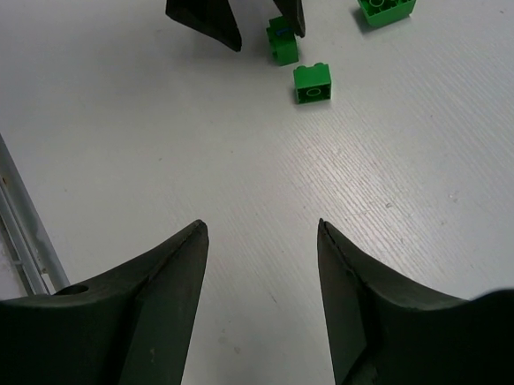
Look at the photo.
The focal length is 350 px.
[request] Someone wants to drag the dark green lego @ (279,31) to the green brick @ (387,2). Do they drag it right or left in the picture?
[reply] Right
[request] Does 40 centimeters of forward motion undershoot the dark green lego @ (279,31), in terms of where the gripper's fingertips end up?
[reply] Nope
